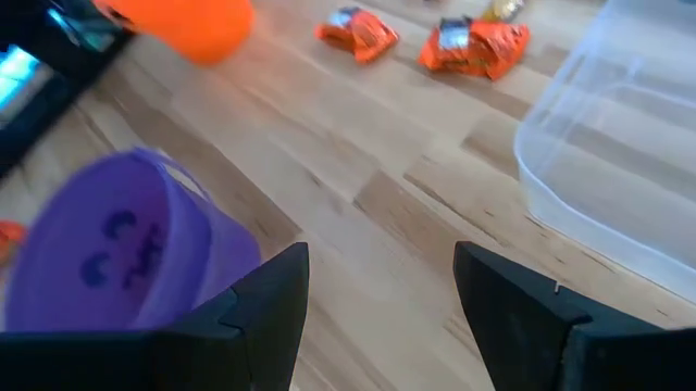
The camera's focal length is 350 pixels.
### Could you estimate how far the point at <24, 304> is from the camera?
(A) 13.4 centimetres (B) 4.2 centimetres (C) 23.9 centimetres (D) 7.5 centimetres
(C)

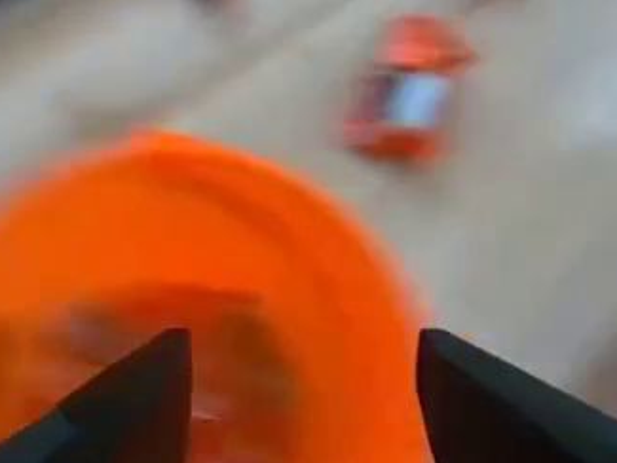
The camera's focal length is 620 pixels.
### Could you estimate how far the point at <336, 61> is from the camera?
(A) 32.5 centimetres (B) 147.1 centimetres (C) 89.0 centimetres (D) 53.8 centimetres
(A)

